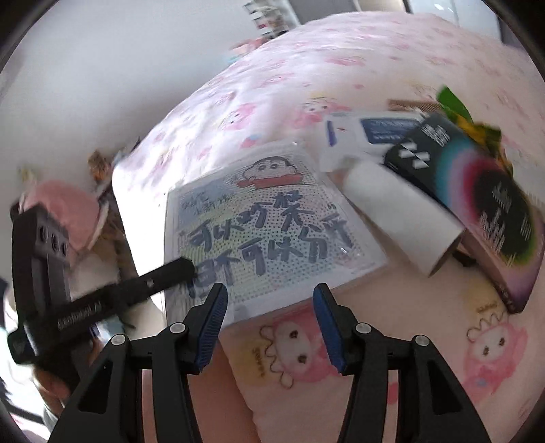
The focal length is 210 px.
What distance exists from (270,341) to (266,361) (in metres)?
0.02

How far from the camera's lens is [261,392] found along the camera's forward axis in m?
0.13

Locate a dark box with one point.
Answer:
[476,204]

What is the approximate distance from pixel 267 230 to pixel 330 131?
0.522ft

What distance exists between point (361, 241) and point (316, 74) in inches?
14.69

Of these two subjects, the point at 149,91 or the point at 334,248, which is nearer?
the point at 334,248

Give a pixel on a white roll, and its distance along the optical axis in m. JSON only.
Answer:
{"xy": [401, 217], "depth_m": 0.144}

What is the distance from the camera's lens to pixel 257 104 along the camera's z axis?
0.35 metres

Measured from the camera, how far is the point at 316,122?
0.25 metres

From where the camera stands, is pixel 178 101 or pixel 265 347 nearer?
pixel 265 347

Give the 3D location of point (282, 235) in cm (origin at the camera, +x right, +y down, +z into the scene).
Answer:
(1.0, 0.2, 16.9)

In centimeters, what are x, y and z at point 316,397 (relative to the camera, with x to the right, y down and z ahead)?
(3.4, 12.1, 11.7)

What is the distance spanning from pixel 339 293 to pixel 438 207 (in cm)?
10.5

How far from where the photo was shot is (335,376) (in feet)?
0.40

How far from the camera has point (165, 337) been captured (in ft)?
0.21

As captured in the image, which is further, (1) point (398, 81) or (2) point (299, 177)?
(1) point (398, 81)

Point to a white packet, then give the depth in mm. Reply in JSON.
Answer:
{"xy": [360, 136], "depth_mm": 210}

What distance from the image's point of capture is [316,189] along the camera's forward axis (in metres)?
0.19

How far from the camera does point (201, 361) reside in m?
0.07

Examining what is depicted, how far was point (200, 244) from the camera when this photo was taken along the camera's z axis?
7.17 inches
